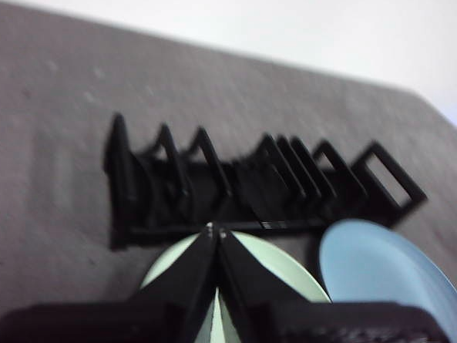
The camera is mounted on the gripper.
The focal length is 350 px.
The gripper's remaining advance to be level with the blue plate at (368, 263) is 26.4 cm.
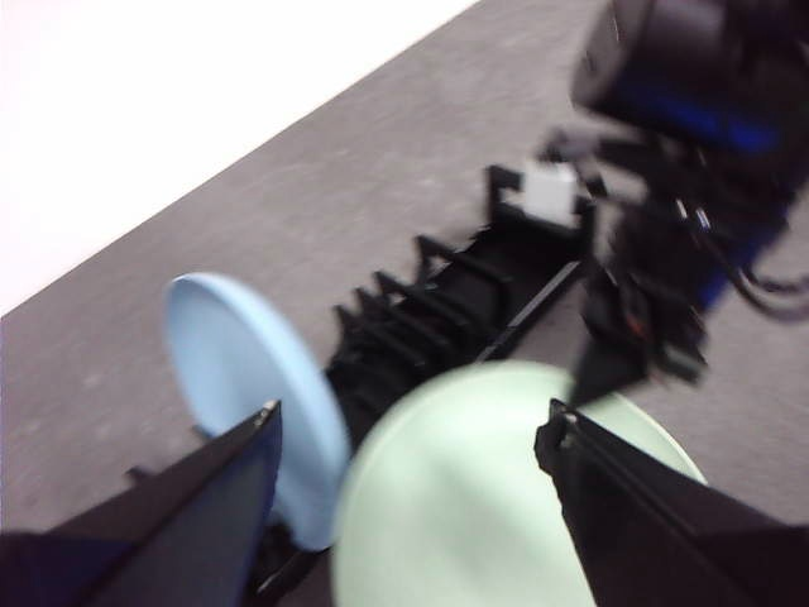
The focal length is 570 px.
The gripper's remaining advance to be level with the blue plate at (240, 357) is 26.5 cm.
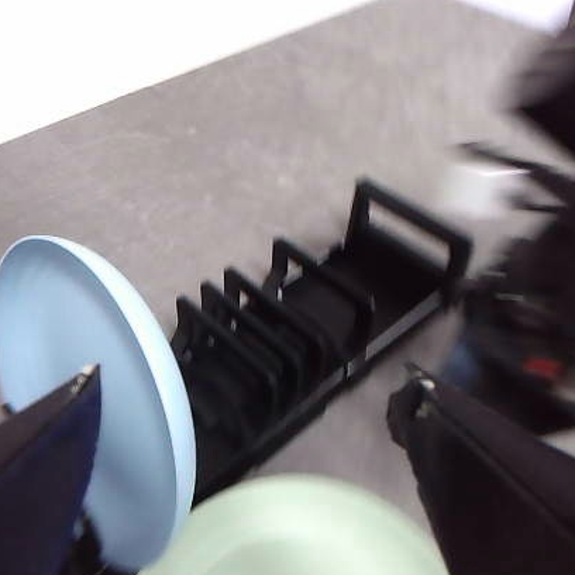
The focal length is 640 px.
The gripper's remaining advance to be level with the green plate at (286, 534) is 21.5 cm.
